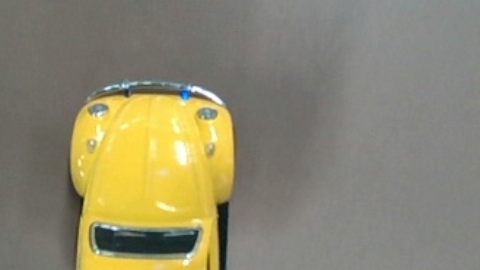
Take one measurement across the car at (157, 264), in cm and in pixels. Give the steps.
Physical size ≈ 3.8 cm
Edge pixels: (76, 264), (223, 264)
Size in pixels = 223 − 76 = 147 px
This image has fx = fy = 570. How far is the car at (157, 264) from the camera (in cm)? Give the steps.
Depth = focal length × physical size / size in pixels = 570 × 3.8 / 147 = 14.7 cm
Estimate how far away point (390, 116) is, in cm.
17.0
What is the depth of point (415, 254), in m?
0.17
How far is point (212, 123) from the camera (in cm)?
15.3
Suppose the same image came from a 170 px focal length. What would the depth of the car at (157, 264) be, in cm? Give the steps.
Depth = focal length × physical size / size in pixels = 170 × 3.8 / 147 = 4.4 cm
